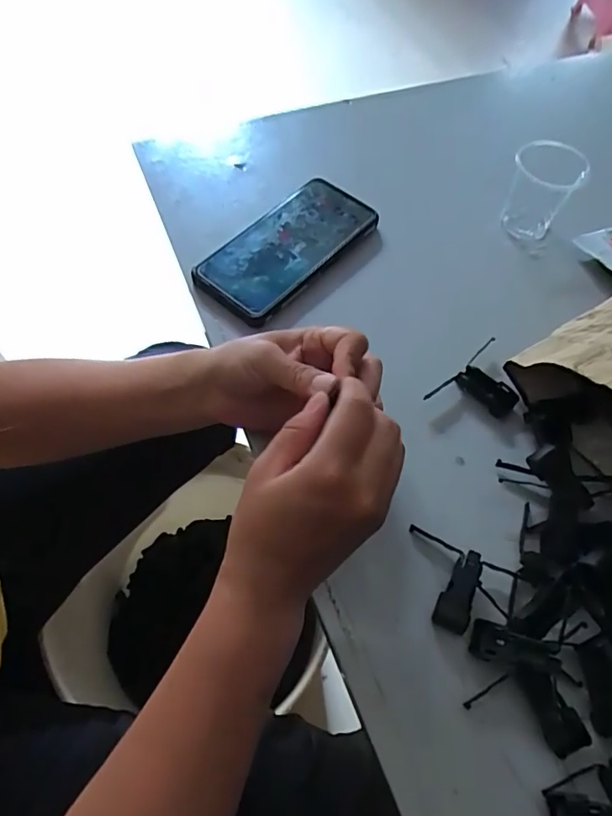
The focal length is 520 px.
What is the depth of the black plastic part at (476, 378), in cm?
38.8
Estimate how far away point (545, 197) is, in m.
0.438
